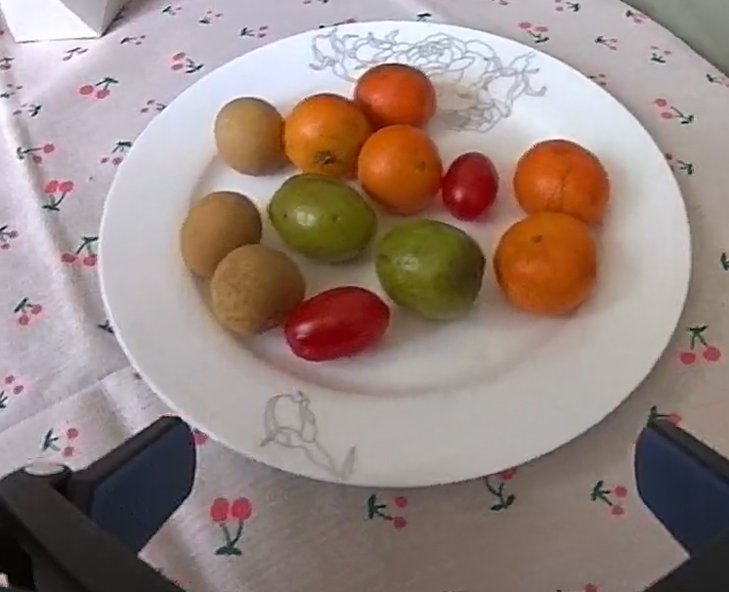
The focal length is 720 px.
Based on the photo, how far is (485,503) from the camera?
7.98 inches

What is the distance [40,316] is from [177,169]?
0.07 m

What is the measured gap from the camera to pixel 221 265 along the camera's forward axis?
0.22m

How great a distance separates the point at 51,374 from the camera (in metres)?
0.23

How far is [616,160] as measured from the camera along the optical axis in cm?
25.8

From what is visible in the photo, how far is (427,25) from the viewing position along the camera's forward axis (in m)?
0.30

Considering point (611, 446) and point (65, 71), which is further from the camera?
point (65, 71)

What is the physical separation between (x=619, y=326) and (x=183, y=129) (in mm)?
178

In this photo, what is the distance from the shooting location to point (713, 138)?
277 millimetres

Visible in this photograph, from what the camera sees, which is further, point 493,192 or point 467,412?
point 493,192

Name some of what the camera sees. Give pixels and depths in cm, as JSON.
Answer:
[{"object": "white plate", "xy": [629, 342], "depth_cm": 21.3}]

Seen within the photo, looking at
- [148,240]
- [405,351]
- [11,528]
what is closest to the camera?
[11,528]

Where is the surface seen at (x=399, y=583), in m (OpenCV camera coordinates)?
(0.009, 0.079, 0.190)

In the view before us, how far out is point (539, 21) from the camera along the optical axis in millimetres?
329

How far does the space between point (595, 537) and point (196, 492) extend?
116mm

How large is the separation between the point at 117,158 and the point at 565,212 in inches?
7.14

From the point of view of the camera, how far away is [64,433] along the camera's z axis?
21.7cm

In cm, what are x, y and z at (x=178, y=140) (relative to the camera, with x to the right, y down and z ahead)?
(-7.3, -6.0, 27.2)
